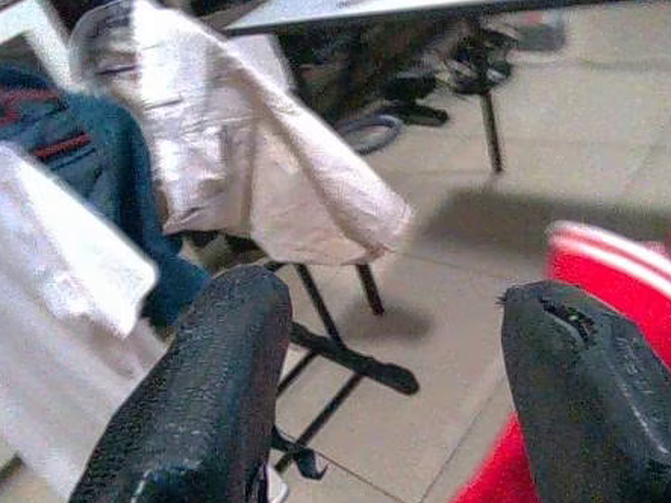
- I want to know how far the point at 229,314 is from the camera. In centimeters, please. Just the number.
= 8.1
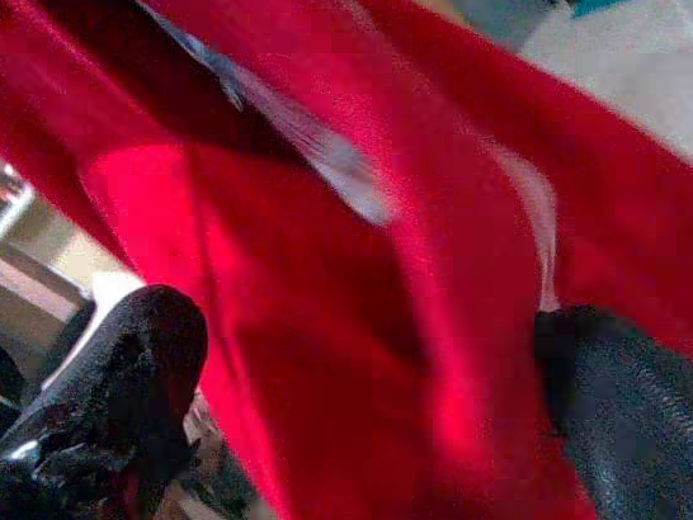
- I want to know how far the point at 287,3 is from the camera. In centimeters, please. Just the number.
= 7.0
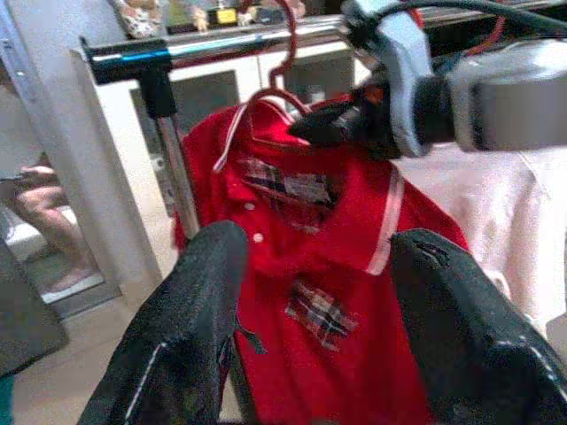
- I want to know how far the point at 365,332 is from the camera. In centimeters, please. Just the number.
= 38.8
